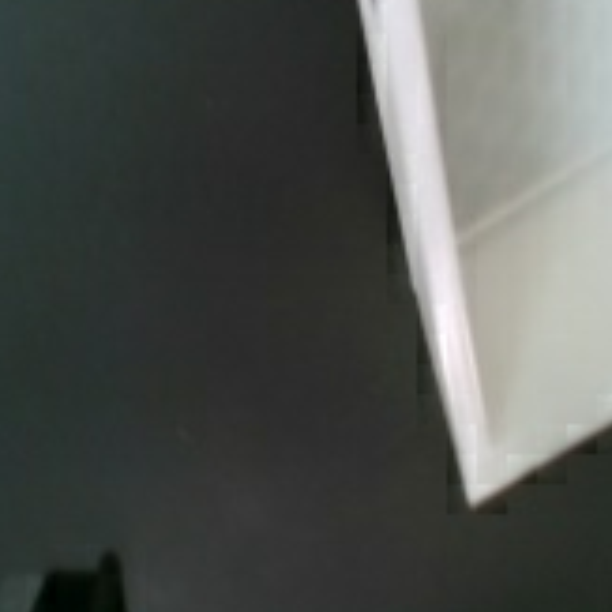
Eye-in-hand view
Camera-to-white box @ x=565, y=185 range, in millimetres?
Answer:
123 millimetres
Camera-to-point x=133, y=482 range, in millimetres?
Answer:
143 millimetres
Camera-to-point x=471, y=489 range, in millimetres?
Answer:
93 millimetres
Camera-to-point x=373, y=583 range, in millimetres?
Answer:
155 millimetres
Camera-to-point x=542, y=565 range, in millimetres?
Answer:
156 millimetres
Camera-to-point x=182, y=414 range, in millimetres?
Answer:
139 millimetres
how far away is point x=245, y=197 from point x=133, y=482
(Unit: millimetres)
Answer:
50 millimetres
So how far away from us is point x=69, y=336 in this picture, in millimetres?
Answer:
132 millimetres
